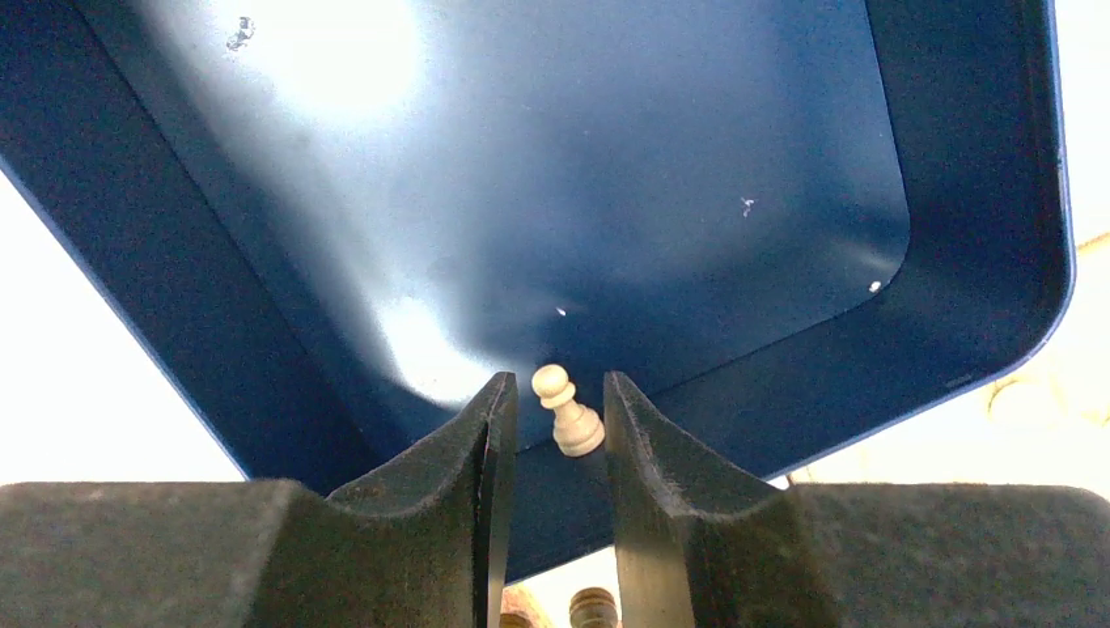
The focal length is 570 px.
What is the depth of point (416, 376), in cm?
17.7
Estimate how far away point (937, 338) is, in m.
0.146
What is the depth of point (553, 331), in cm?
17.4
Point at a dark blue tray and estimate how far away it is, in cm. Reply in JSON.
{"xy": [715, 196], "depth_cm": 16.5}
